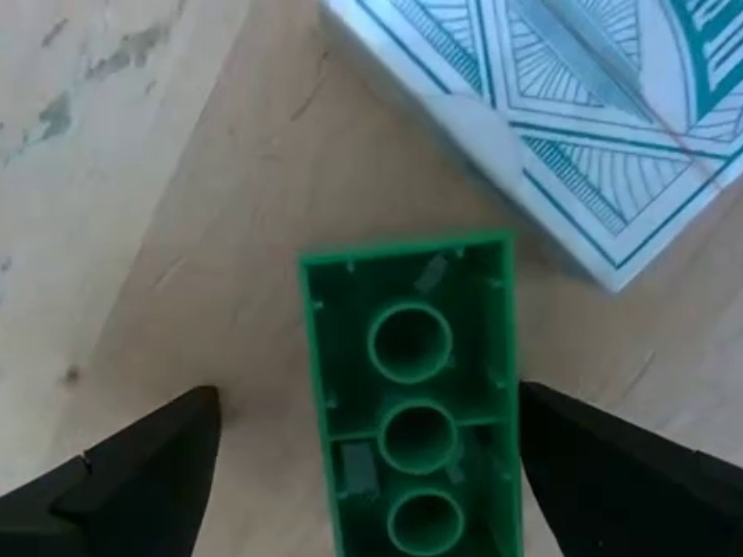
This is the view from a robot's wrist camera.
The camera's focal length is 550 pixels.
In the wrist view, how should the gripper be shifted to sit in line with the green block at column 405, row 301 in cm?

Aiming the tool tip at the green block without moving forward requires 0.5 cm right and 2.7 cm up.

